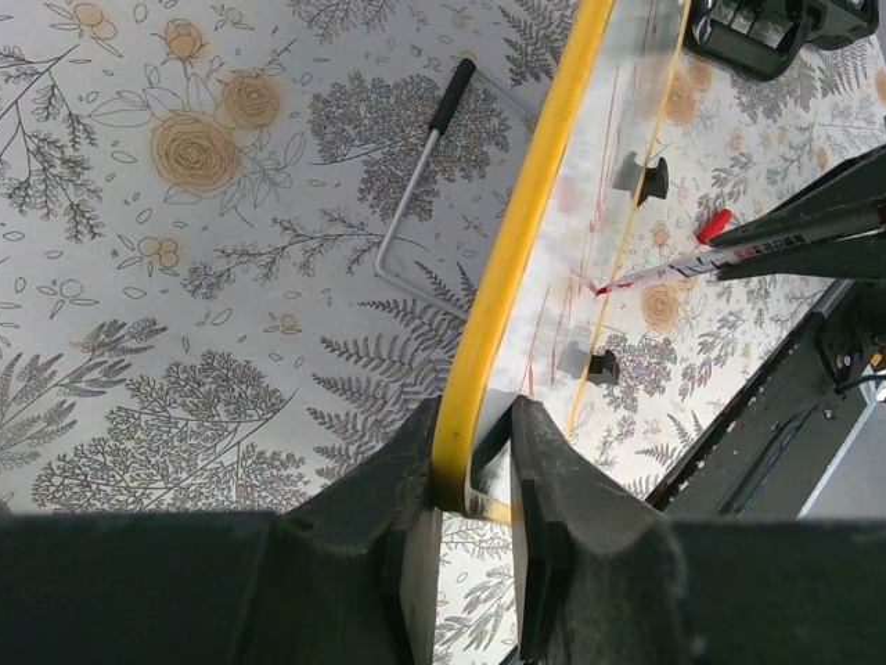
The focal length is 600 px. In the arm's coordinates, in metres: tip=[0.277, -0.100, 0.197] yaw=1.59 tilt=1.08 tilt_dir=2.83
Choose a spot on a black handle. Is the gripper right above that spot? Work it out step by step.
Black handle: pixel (463, 72)
Where the gripper would land: (301, 409)
Error right in the image ≈ 0.086 m
Error up in the image ≈ 0.207 m
Image right, in the arm's axes = (cos(yaw), sin(yaw)) = (cos(1.59), sin(1.59)) = (-0.019, 1.000)
Image up, in the arm's axes = (-sin(yaw), cos(yaw)) = (-1.000, -0.019)
Move = error right · image right + error up · image up = 0.086 · (-0.019, 1.000) + 0.207 · (-1.000, -0.019) = (-0.209, 0.082) m
Target = tip + move = (0.277, -0.100) + (-0.209, 0.082) = (0.068, -0.018) m
Length of the move = √((-0.209)² + 0.082²) = 0.225 m
Lined up (within 0.02 m)? 0.225 ≥ 0.02, so no
